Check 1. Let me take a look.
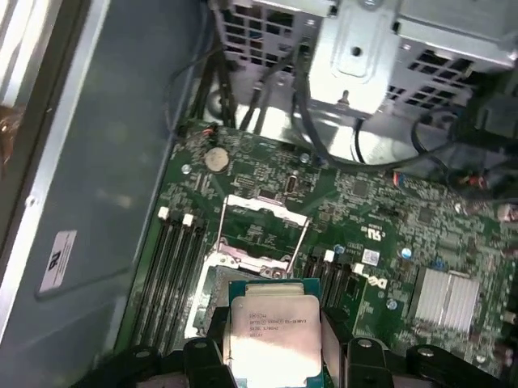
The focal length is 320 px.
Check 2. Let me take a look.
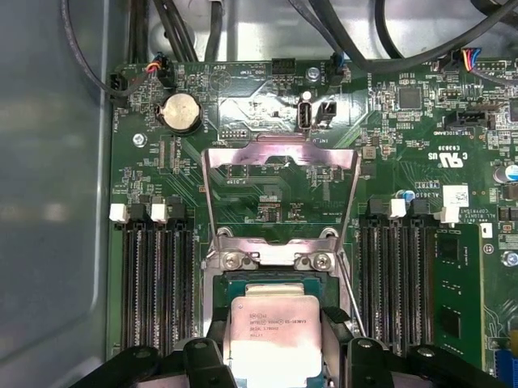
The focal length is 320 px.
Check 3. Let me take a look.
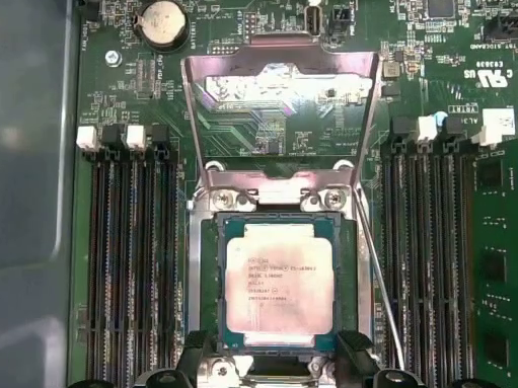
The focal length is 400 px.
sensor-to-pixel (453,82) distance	6.9 inches
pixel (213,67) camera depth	5.8 inches
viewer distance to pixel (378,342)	6.5 inches
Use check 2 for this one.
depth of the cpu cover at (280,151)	6.7 inches
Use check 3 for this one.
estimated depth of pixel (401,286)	6.6 inches
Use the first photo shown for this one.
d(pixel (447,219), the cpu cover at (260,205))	6.1 inches
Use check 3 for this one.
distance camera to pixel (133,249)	6.7 inches
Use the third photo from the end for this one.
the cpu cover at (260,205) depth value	10.6 inches
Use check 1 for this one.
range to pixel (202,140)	10.8 inches
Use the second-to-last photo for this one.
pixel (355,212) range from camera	6.6 inches
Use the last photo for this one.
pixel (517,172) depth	5.5 inches
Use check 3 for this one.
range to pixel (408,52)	7.0 inches
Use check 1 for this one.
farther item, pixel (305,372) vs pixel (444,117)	pixel (444,117)
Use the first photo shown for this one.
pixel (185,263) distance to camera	10.5 inches
